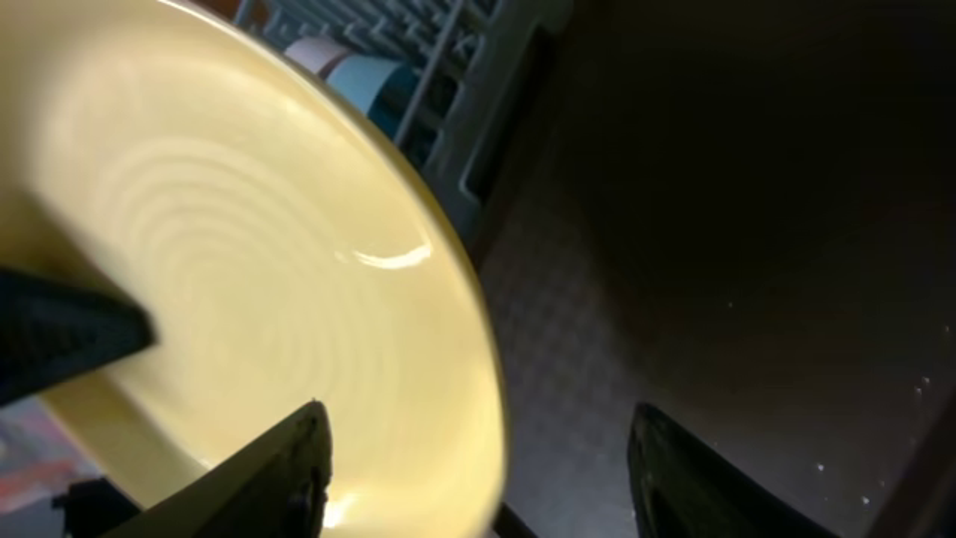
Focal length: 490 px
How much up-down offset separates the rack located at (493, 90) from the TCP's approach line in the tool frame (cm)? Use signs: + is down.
-3.9

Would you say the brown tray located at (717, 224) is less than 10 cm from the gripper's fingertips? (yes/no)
no

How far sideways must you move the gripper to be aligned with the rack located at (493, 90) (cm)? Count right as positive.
+1.3

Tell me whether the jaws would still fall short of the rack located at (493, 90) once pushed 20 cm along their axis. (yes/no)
yes

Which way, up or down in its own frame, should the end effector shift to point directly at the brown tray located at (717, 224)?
down

